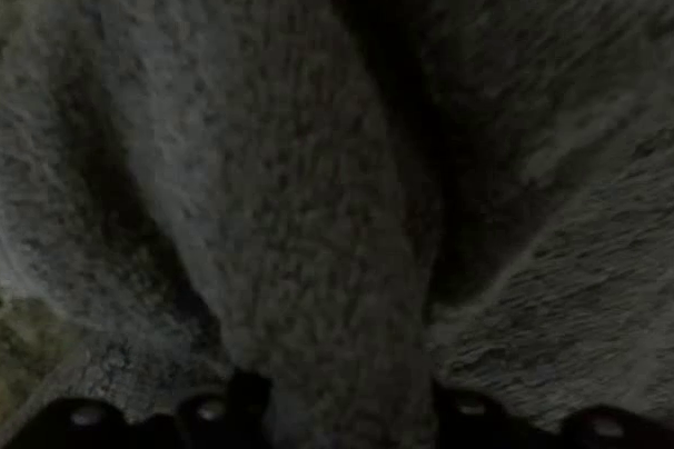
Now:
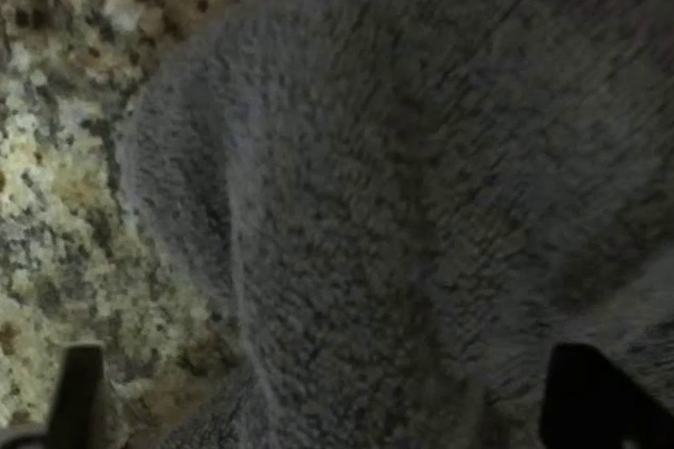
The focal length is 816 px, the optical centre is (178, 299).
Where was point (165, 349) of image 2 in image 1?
out of view
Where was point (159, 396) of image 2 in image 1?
out of view
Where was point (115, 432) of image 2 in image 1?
out of view
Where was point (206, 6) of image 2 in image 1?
out of view
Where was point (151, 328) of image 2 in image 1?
out of view
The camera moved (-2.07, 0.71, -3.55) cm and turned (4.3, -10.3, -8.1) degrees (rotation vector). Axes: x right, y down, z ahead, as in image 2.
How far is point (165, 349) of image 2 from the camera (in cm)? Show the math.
Match in image 1: out of view, so can't triangulate
Estimated depth: about 25.3 cm
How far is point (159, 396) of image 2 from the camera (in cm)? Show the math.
Match in image 1: out of view, so can't triangulate
Estimated depth: about 25.8 cm
